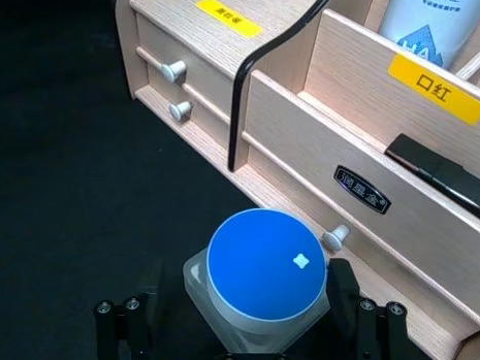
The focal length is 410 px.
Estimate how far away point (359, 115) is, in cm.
24.5
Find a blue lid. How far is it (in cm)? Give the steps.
Location: (265, 258)
Edges: (266, 209), (266, 320)
Apparent span = 320 - 209 = 111 px
Actual span ≈ 5.1 cm
Distance from the camera = focal length * actual span / apparent span = 410 * 5.1 / 111 = 18.8 cm
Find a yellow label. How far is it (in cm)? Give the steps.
Location: (414, 75)
Edges: (430, 100), (444, 79)
Apparent span = sqrt((444 - 430)^2 + (100 - 79)^2) = 25 px
Actual span ≈ 1.3 cm
Distance from the camera = focal length * actual span / apparent span = 410 * 1.3 / 25 = 21.3 cm
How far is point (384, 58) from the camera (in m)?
0.213
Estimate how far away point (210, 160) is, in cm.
28.3
